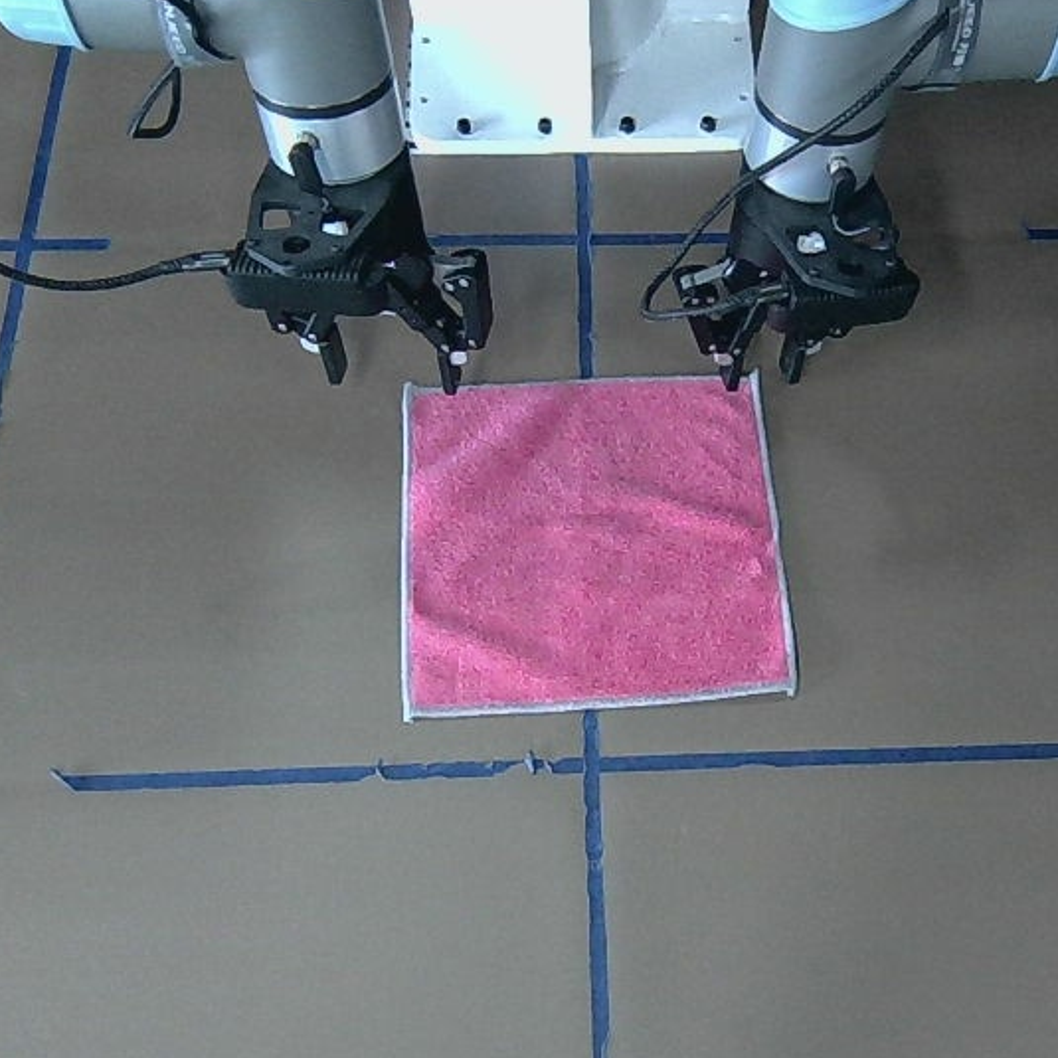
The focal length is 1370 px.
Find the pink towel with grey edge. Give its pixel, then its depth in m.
(572, 542), 0.888 m
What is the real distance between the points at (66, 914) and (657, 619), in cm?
38.7
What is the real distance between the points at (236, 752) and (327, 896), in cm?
10.9
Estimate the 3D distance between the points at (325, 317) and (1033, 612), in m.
0.485
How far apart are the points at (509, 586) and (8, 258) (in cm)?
44.0
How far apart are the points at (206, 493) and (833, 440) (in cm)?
42.0
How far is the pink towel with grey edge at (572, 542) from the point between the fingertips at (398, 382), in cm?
15.8
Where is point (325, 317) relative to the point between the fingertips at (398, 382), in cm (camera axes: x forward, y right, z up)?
-6.3, -3.2, 3.0
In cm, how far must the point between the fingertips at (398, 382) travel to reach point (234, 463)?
12.4
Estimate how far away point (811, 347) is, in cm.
94.1
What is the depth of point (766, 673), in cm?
85.7
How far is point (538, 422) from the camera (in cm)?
92.2
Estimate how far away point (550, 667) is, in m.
0.856
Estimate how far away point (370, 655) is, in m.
0.855
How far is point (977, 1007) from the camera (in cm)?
78.6
